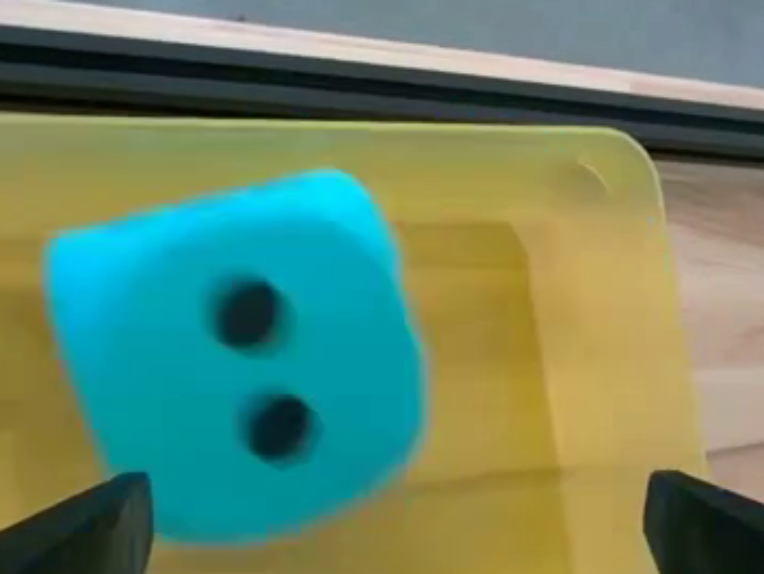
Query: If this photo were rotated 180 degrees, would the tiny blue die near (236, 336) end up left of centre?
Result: no
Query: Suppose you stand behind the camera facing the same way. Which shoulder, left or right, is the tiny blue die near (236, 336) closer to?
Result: left
